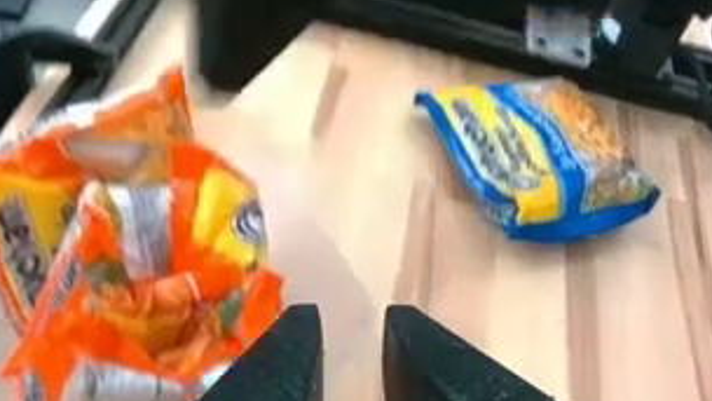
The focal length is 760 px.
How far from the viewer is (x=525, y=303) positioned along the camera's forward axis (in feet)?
1.488

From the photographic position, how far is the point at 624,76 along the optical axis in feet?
1.966

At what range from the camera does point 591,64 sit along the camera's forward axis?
597mm

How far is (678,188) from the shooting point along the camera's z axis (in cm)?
55.0

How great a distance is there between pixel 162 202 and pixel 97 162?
0.035 meters

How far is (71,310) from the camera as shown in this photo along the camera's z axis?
0.249 metres

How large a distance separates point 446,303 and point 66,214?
0.727 feet

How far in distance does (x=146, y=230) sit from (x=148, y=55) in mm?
251

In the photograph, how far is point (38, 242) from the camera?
31.2 centimetres

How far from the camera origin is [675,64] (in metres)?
0.619

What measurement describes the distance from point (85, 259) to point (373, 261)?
216 mm

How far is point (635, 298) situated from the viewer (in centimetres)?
47.5

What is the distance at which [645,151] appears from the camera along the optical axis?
1.872 feet

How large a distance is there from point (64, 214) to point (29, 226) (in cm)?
1.5

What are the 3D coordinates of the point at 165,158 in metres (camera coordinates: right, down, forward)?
(-0.085, -0.019, 0.330)

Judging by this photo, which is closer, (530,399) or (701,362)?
(530,399)

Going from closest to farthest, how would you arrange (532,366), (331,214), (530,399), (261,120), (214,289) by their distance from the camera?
(530,399) → (214,289) → (532,366) → (331,214) → (261,120)

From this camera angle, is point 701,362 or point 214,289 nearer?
point 214,289

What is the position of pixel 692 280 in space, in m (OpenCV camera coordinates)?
(0.208, 0.050, 0.494)

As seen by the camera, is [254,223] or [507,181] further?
[507,181]

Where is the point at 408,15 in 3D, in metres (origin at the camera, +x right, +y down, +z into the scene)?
(0.039, -0.144, 0.597)

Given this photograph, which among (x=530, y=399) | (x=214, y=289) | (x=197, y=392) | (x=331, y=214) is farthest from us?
(x=331, y=214)

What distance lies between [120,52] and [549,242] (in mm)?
311
